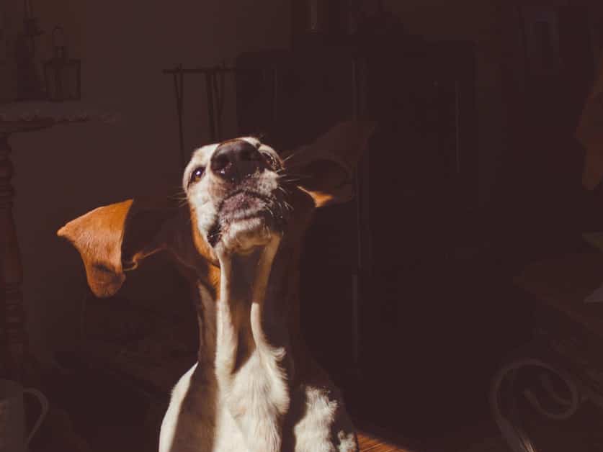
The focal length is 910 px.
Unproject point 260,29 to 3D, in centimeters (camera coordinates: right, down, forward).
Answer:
(-15, -69, 324)

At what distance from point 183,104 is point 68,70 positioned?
0.71 m

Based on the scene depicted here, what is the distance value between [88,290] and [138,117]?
587mm

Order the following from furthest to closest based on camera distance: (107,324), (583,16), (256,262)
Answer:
(583,16), (107,324), (256,262)

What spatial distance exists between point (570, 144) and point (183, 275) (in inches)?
93.7

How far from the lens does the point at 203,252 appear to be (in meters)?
1.14

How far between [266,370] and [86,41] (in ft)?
6.12

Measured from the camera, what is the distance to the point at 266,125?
2856 millimetres

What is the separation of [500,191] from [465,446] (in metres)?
1.55

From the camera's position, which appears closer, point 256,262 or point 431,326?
point 256,262

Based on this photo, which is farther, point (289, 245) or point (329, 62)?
point (329, 62)

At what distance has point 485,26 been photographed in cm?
373

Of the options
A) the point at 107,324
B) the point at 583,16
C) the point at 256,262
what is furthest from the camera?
the point at 583,16

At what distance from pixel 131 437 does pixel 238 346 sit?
1363 millimetres

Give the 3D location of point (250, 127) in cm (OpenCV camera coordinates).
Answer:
(-17, -32, 295)

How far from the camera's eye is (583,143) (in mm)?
3039

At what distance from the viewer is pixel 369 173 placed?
260cm

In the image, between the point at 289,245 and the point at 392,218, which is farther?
the point at 392,218

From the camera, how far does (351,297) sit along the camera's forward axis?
2.67 metres

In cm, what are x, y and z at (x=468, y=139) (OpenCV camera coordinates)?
(51, -27, 288)

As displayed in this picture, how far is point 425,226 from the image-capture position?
2.75 meters

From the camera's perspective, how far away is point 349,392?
2.69 meters

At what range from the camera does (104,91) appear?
9.27 feet
